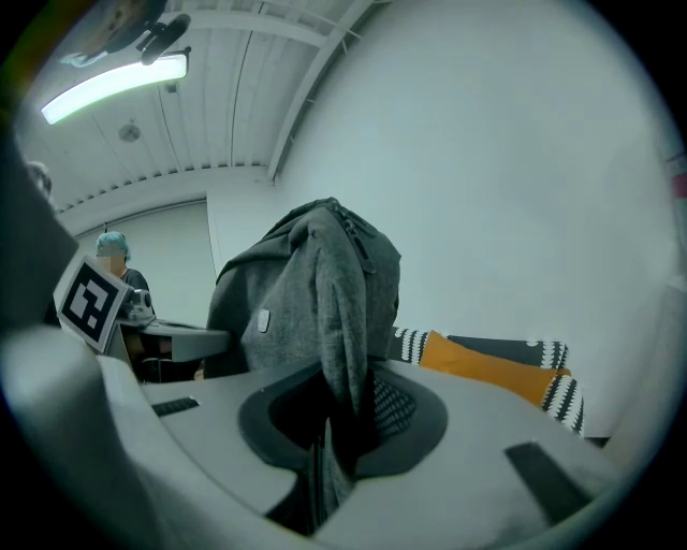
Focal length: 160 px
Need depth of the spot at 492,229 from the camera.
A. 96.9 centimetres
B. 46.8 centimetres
B.

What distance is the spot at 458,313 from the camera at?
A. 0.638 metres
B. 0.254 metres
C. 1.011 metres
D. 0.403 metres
A.

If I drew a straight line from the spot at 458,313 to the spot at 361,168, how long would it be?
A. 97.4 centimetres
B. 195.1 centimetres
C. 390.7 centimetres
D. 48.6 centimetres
A.

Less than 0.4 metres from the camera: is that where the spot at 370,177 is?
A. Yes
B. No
B.

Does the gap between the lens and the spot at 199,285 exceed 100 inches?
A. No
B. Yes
A.

